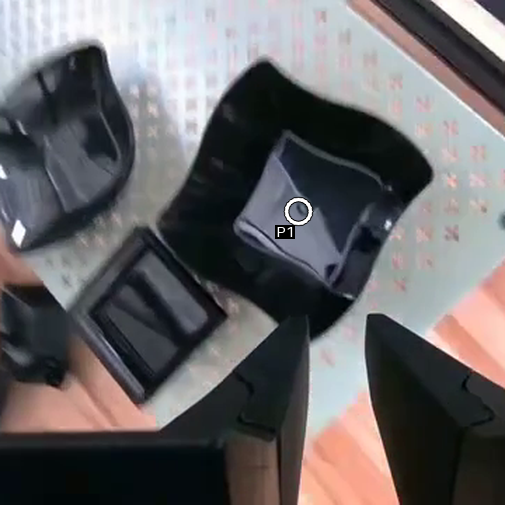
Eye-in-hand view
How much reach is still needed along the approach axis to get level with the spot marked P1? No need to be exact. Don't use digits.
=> four inches
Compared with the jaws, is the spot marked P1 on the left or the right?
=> left
